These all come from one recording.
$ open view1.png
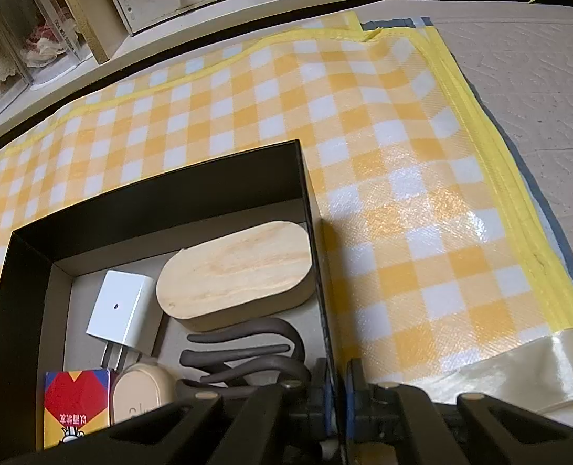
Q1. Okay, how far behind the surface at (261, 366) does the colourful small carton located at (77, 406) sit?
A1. 38 millimeters.

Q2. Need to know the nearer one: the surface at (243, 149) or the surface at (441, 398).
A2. The surface at (441, 398).

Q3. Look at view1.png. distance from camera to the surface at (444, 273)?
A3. 192 millimeters.

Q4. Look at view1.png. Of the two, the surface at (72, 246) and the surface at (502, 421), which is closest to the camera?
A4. The surface at (502, 421).

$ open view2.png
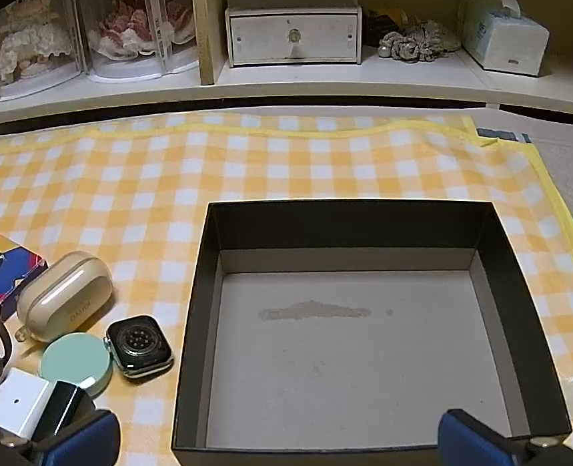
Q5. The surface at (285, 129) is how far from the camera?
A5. 507 millimeters.

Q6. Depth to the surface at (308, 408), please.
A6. 292 millimeters.

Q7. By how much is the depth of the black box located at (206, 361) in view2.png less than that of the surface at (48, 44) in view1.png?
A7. 142 millimeters.

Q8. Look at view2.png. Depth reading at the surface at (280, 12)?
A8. 593 millimeters.

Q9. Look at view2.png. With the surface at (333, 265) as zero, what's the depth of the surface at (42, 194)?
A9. 76 millimeters.

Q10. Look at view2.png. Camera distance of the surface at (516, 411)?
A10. 273 millimeters.

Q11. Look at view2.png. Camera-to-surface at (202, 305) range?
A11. 307 millimeters.

